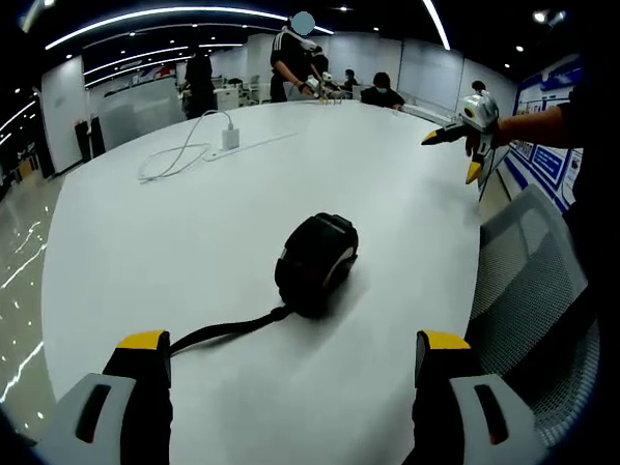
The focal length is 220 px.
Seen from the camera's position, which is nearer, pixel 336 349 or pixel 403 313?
pixel 336 349

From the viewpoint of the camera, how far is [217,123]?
30.21 inches

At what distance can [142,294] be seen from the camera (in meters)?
0.193

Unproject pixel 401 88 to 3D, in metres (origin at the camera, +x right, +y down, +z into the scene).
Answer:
(2.280, -3.518, 4.174)

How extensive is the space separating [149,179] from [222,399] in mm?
472

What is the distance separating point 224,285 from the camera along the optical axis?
0.222m

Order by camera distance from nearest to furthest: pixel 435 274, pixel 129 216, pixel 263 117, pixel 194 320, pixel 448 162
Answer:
pixel 194 320 < pixel 435 274 < pixel 129 216 < pixel 448 162 < pixel 263 117

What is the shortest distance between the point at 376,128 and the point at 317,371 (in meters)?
0.956

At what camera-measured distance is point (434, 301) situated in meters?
0.225

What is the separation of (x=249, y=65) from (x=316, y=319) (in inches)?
275.68

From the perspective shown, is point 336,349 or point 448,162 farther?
point 448,162

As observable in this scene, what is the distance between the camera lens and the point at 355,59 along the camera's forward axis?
426.3cm

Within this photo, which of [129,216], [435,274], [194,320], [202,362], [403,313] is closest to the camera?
[202,362]

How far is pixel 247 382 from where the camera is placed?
14.8 cm

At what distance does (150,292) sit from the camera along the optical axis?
0.649 feet

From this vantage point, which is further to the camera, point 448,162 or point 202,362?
point 448,162

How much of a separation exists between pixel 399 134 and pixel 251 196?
81.1 centimetres

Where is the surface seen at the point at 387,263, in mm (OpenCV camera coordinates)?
(100, 40, 269)

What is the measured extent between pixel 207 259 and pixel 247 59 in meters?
7.037

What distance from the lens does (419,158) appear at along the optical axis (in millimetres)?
616

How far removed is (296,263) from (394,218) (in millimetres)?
239

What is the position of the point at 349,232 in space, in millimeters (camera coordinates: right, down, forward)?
(34, 0, 183)

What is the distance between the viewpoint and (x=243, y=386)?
145 millimetres
